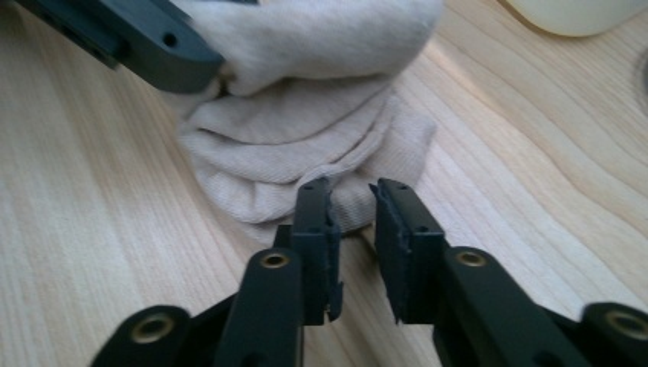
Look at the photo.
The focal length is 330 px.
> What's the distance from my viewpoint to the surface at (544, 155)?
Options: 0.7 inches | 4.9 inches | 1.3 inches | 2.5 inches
4.9 inches
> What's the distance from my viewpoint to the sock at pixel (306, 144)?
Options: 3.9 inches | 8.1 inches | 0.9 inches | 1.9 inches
3.9 inches
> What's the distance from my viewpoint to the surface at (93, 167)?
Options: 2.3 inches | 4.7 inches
4.7 inches
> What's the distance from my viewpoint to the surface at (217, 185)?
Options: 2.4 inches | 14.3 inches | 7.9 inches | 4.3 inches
4.3 inches
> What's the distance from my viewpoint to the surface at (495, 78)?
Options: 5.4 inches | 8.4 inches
5.4 inches
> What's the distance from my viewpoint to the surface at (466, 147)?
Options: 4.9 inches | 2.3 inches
4.9 inches
